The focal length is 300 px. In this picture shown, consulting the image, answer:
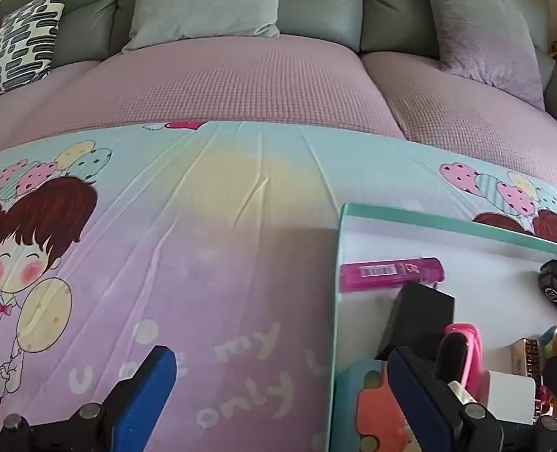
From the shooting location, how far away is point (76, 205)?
9.65 inches

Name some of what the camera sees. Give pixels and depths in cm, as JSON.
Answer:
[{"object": "cartoon bedsheet", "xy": [184, 237], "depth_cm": 22.5}]

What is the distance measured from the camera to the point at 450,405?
0.212 feet

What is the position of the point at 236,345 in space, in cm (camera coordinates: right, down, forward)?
(-2.7, 7.4, 17.5)

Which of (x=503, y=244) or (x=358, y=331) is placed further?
(x=503, y=244)

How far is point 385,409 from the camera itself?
129mm

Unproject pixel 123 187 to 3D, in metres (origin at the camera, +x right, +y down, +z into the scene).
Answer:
(-0.150, -0.042, 0.261)

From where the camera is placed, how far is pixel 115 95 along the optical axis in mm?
434

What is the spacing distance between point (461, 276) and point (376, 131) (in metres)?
0.257

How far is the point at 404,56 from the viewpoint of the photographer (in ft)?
2.246

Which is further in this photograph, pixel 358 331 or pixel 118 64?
pixel 118 64

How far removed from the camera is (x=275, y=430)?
5.56 inches

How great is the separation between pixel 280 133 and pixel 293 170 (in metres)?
0.071

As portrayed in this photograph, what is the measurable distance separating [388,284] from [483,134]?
0.394 meters

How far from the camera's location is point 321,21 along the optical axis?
0.703 metres

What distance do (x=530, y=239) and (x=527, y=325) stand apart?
3.18 inches

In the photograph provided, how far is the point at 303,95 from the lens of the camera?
41.8 cm

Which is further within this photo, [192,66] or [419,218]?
[192,66]
